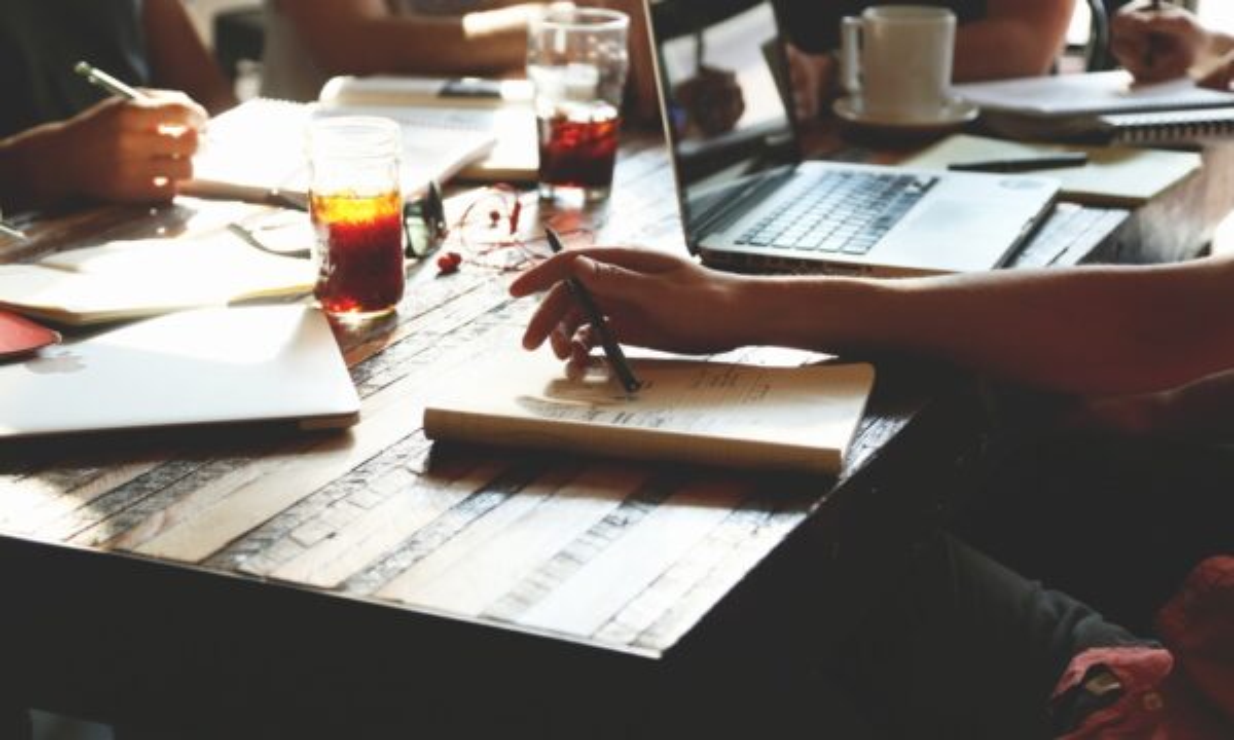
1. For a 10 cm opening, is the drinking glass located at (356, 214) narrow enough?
Yes.
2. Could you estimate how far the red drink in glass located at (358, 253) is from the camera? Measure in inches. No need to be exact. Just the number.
58
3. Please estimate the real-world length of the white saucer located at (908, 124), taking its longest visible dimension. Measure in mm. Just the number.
125
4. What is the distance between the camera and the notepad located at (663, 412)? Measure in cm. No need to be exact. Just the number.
130
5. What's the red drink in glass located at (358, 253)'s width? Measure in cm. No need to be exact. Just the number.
5
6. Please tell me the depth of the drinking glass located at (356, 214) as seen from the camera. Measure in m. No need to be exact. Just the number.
1.49
